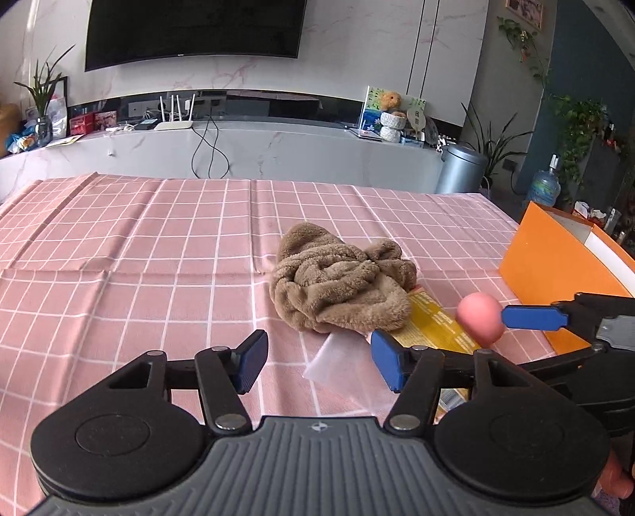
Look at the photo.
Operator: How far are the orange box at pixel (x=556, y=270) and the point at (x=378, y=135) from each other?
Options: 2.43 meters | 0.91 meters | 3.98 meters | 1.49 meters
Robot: 1.49 meters
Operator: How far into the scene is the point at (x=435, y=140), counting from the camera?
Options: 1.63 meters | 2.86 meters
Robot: 1.63 meters
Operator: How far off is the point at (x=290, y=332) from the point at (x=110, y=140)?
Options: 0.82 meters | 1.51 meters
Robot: 1.51 meters
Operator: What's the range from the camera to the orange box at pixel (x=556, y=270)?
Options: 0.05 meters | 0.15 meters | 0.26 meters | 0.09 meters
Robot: 0.26 meters
